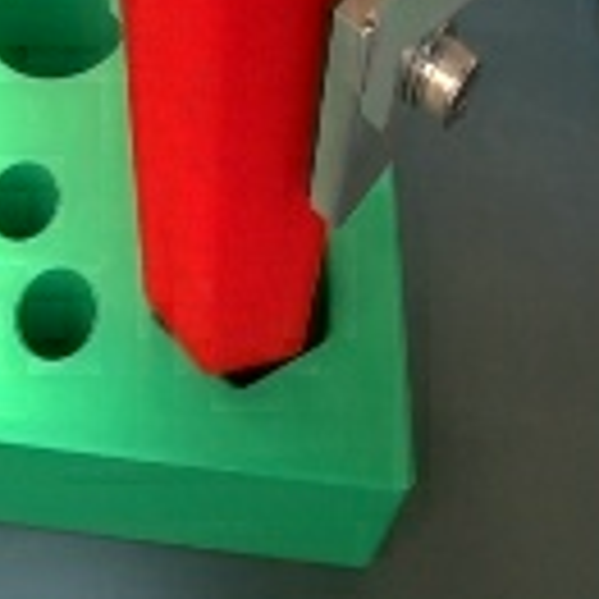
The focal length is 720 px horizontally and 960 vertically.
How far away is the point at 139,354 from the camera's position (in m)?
0.185

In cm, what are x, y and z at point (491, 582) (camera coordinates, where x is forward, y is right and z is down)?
(22.7, 5.6, 6.3)

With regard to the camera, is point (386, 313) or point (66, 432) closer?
point (66, 432)

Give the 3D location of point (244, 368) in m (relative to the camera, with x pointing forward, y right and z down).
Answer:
(0.188, -0.015, 0.013)

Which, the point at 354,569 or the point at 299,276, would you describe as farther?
the point at 354,569

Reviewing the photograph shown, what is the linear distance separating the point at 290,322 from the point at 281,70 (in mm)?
66

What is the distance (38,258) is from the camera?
193 millimetres

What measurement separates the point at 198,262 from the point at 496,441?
13.0 cm

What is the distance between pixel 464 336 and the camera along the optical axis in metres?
0.260

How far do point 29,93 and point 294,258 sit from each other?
109 mm

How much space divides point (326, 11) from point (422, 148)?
182 mm

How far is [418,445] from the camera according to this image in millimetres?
241

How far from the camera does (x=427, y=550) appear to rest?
8.95 inches

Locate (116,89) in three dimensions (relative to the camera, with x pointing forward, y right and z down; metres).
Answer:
(0.222, -0.059, -0.051)

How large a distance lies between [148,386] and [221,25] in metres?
0.090

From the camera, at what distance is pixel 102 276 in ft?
0.635

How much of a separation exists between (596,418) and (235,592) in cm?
12.8

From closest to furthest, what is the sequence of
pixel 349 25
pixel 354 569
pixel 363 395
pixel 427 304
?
pixel 349 25 → pixel 363 395 → pixel 354 569 → pixel 427 304

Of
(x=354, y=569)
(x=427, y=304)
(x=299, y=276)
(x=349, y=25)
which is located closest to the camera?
(x=349, y=25)

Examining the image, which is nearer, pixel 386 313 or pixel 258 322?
pixel 258 322

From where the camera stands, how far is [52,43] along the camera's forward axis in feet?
0.883

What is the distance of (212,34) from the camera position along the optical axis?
0.114m

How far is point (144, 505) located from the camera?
0.195 metres
